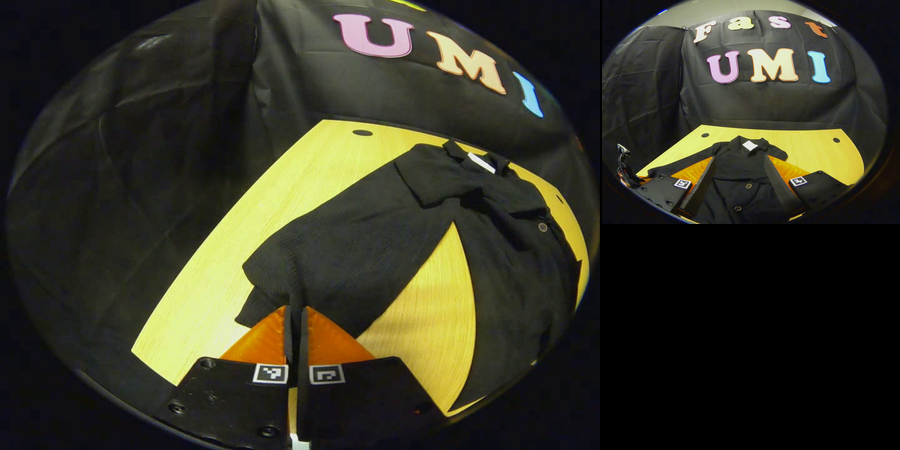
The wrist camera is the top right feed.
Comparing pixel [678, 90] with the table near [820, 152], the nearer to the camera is the table near [820, 152].
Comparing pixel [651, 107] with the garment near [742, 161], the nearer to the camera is the garment near [742, 161].
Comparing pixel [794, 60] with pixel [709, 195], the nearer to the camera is pixel [709, 195].
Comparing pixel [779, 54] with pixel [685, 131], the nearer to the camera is pixel [779, 54].
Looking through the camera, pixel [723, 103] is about 80.2 cm away.
